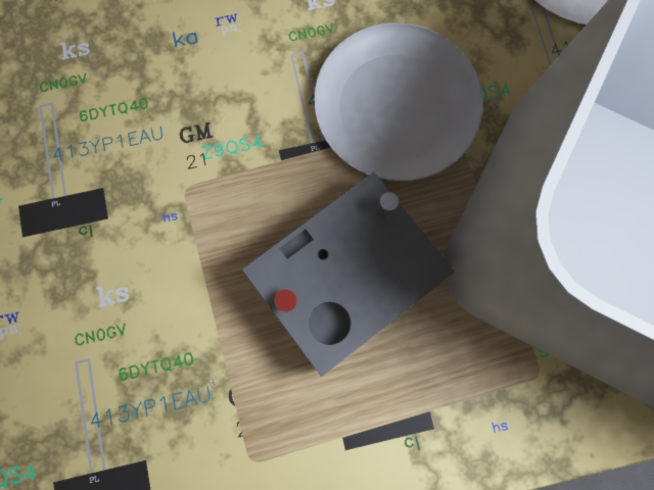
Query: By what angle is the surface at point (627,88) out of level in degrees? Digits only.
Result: 90
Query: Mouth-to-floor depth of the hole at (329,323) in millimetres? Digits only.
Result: 24
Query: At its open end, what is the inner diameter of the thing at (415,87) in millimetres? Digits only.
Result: 201
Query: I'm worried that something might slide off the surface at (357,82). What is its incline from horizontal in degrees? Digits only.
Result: 0
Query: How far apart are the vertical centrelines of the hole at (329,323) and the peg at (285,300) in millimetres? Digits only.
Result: 50
